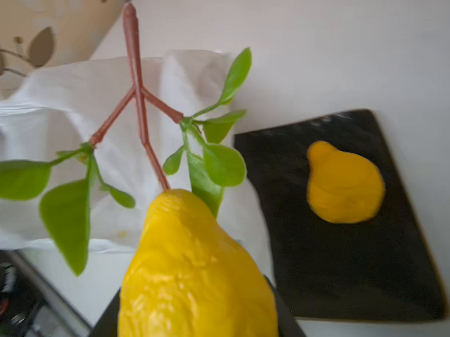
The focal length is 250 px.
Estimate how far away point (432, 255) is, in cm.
22.2
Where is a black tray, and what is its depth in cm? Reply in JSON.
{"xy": [350, 271], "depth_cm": 23.8}
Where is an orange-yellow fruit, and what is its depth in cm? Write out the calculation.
Pixel: (344, 183)
Edges: (345, 223), (346, 152)
Size in pixels = √((346 - 345)² + (223 - 152)²) = 71 px
Real size ≈ 6.7 cm
Distance from the camera = focal length × real size / size in pixels = 250 × 6.7 / 71 = 23.6 cm
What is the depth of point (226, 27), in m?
0.529
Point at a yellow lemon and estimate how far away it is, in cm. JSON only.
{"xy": [199, 297], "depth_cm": 6.1}
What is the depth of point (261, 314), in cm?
6.6
